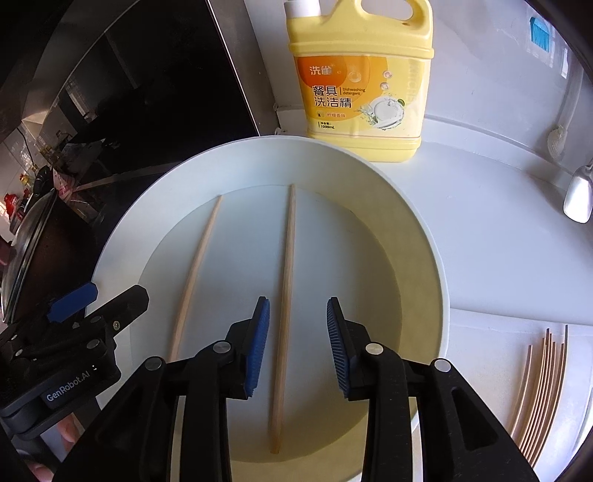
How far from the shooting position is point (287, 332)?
0.530ft

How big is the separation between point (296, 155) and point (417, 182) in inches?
5.82

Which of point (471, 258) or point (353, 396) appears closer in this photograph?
point (353, 396)

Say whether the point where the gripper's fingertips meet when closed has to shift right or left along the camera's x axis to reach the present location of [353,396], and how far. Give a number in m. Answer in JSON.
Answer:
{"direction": "right", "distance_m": 0.018}

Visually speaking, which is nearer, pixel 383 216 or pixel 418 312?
pixel 418 312

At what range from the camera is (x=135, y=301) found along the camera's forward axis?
0.113m

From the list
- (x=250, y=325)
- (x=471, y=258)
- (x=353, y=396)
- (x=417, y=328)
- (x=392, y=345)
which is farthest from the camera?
(x=471, y=258)

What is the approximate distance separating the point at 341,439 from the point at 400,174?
0.272 m

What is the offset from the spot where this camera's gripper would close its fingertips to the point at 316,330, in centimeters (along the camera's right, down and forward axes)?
(1.2, 2.0, 3.0)

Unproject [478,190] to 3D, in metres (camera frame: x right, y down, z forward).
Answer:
(0.227, -0.079, 0.213)

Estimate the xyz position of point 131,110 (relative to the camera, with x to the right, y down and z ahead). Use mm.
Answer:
(-263, -226, 234)

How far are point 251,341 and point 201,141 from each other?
1.020 feet

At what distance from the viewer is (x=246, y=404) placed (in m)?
0.140

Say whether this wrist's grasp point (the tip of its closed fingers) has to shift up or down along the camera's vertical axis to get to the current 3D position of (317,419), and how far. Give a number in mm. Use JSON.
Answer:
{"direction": "down", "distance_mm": 80}

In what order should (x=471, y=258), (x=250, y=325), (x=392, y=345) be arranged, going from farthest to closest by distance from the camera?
1. (x=471, y=258)
2. (x=392, y=345)
3. (x=250, y=325)

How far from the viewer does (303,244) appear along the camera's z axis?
193 mm

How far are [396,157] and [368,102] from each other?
8.2cm

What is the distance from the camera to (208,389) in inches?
2.23

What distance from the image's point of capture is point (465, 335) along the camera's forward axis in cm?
14.2

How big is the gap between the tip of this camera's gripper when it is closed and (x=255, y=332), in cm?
4.3

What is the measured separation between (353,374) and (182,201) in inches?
9.29

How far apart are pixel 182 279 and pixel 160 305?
3.7 cm

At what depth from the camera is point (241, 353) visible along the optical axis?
7.7 centimetres

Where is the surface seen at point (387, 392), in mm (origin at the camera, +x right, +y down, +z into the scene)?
(27, 41, 55)

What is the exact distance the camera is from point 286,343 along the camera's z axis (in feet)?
0.517

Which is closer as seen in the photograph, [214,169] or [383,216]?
[383,216]

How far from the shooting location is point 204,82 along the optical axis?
197 millimetres
